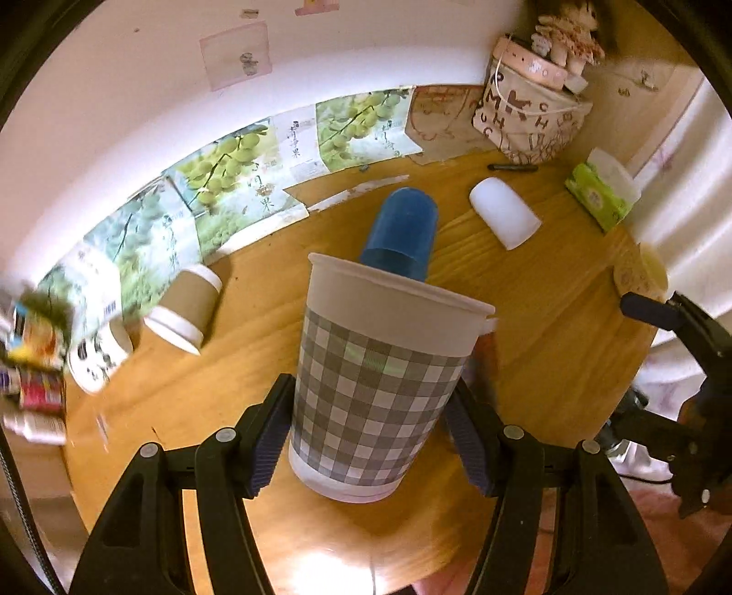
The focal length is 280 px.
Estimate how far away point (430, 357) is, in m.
0.07
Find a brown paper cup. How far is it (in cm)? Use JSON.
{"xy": [181, 316], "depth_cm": 23.0}
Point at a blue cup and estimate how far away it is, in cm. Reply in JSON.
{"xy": [400, 242], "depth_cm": 26.3}
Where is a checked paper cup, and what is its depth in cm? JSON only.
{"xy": [387, 343], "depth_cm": 7.2}
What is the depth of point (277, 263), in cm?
31.6
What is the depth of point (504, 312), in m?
0.30
